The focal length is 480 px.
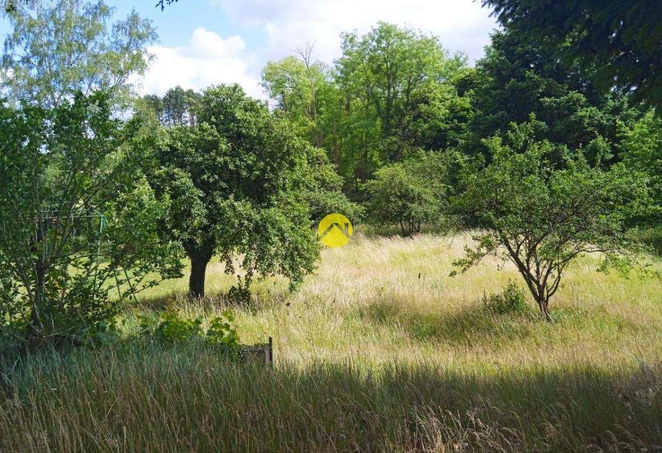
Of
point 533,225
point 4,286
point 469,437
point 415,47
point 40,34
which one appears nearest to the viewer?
point 469,437

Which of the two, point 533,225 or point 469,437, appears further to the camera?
point 533,225

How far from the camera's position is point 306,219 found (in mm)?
10554

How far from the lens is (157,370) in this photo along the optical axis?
3.80 meters

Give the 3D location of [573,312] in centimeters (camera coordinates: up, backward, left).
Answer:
(-150, -832, -426)

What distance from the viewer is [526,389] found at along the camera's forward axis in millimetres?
3962

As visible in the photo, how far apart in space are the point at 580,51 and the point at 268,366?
16.3 ft

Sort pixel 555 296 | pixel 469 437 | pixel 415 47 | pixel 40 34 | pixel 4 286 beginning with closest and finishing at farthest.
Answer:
pixel 469 437
pixel 4 286
pixel 555 296
pixel 40 34
pixel 415 47

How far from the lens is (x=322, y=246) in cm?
1070

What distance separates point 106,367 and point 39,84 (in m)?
23.4

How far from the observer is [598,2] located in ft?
16.4

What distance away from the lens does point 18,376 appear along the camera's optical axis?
3.75 m

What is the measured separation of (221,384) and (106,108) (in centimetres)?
269

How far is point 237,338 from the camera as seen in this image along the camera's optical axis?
486 centimetres

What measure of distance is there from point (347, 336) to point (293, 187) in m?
4.51

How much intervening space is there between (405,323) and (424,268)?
5.29 metres

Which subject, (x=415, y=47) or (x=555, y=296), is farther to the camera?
(x=415, y=47)

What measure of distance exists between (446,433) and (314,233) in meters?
7.64

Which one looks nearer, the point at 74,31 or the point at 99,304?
the point at 99,304

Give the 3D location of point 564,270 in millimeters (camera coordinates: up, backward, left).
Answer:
(-1079, -11712, -5754)

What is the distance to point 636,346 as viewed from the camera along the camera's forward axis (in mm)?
6014

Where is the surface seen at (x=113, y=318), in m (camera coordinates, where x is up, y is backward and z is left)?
(-0.93, -4.82, 2.19)

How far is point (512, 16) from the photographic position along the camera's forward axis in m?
5.85
